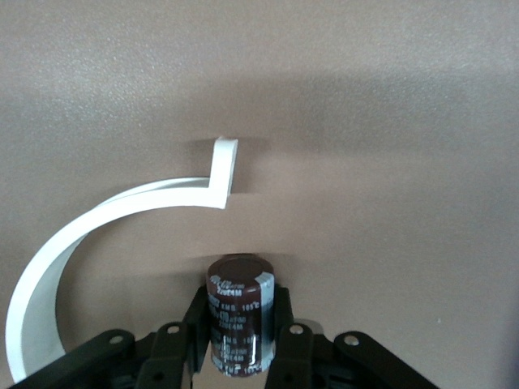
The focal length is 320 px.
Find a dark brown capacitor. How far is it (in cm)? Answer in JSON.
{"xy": [239, 314], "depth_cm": 12.7}
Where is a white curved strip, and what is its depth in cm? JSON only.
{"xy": [90, 223], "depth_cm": 12.4}
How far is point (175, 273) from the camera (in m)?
0.15
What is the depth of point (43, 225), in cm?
14.3
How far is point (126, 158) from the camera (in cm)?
13.6
